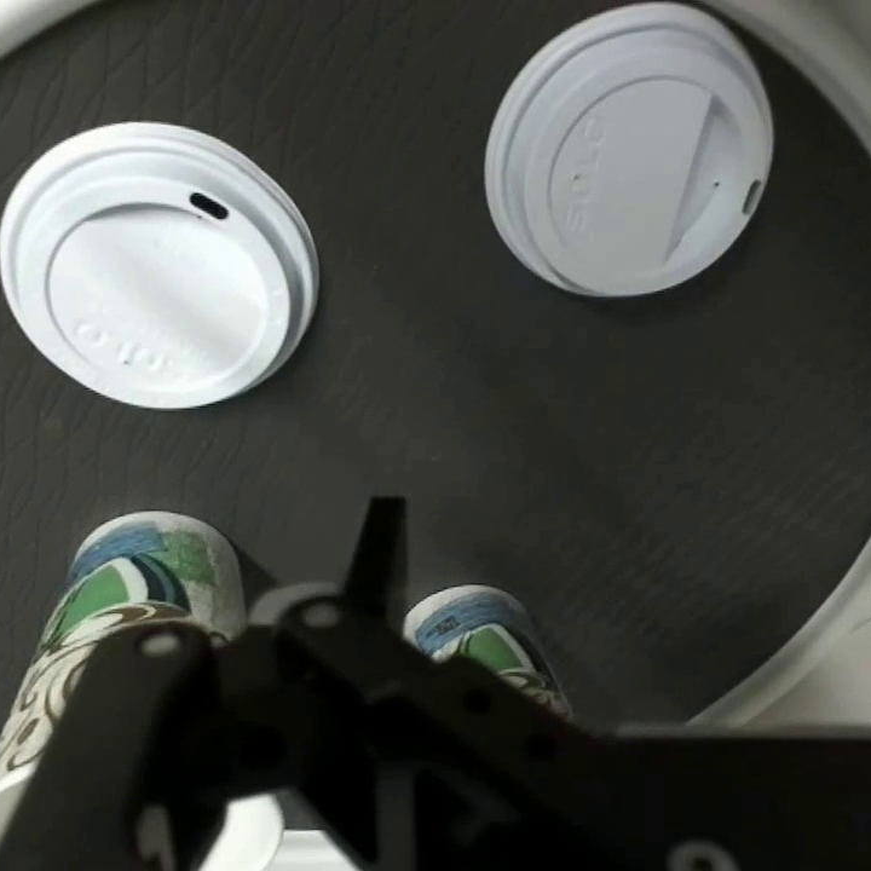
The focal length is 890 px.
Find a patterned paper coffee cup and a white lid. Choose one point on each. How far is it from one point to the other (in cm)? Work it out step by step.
Patterned paper coffee cup: pixel (156, 564), depth: about 30.4 cm
White lid: pixel (629, 146), depth: about 26.6 cm
Offset across the image: about 20.3 cm
Depth offset = 30.4 - 26.6 = 3.8 cm
Total distance = sqrt(offset across the image^2 + depth offset^2) = sqrt(20.3^2 + 3.8^2) = 20.7 cm
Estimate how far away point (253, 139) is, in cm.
25.8
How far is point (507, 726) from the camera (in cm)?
8.8
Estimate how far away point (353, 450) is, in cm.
33.2
